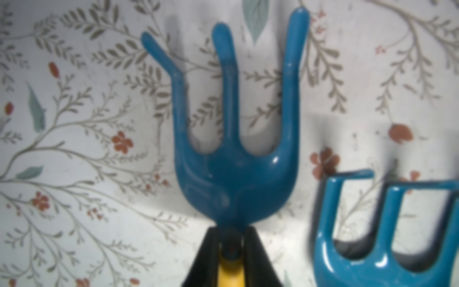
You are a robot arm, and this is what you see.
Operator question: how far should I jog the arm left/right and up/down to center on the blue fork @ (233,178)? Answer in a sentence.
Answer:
To center the blue fork @ (233,178) on the tool axis, the gripper moves 0.3 cm right and 2.7 cm up.
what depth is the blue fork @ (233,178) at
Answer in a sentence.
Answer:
Relative to the camera, the blue fork @ (233,178) sits at a depth of 9.6 cm.
